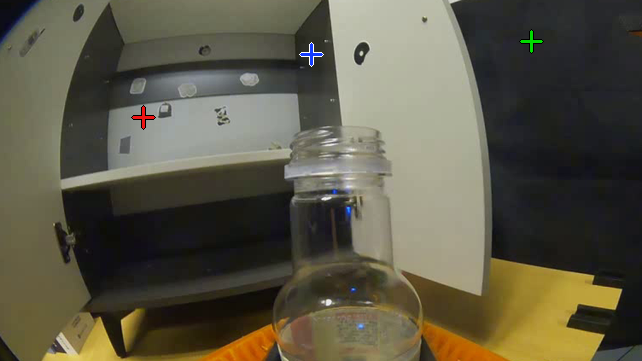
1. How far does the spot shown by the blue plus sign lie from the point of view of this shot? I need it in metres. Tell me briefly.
Approximately 0.585m.
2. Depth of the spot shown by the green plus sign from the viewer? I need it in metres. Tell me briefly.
0.823m, roughly.
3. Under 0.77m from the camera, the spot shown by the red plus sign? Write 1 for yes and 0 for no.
1
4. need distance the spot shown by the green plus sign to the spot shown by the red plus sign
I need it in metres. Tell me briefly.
Around 1.520m, point to point.
